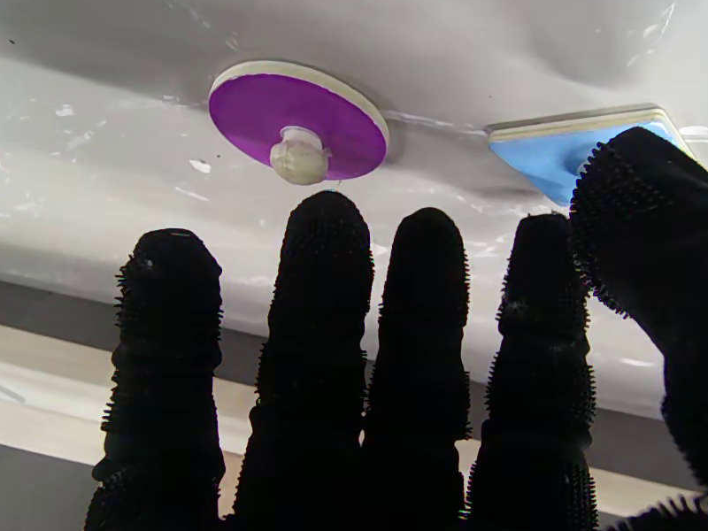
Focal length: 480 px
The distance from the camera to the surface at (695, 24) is 2.7 in.
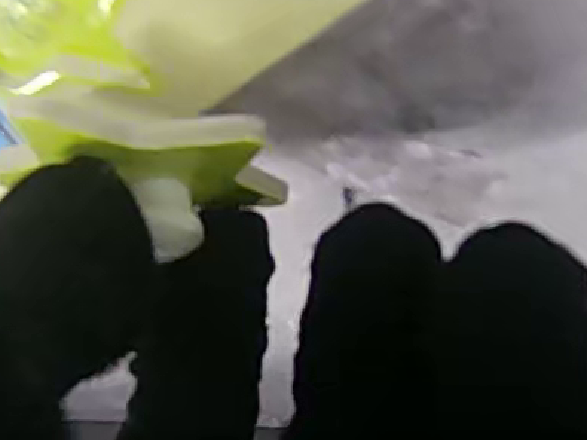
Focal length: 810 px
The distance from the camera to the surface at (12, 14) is 4.9 in.
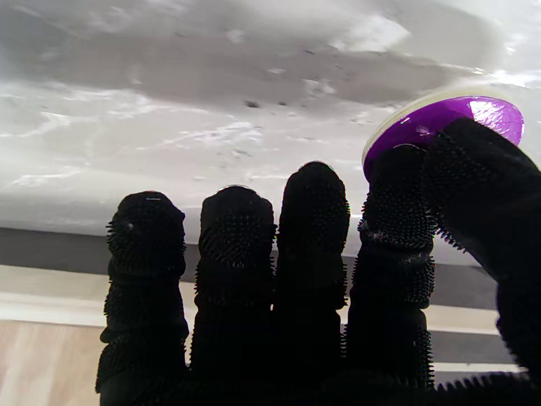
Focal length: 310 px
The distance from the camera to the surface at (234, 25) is 3.0 in.
